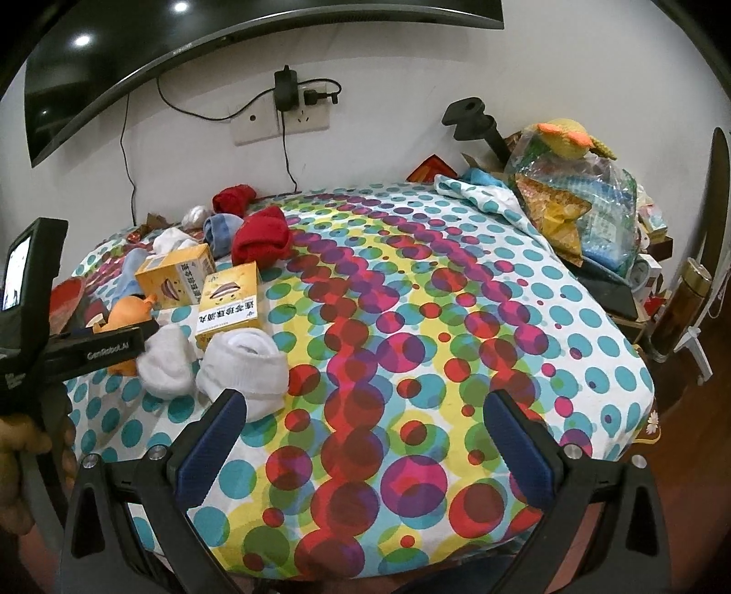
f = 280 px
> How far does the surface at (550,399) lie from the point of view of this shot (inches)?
About 5.8 in.
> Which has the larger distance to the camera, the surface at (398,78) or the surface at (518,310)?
The surface at (398,78).
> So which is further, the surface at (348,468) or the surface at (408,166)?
The surface at (408,166).
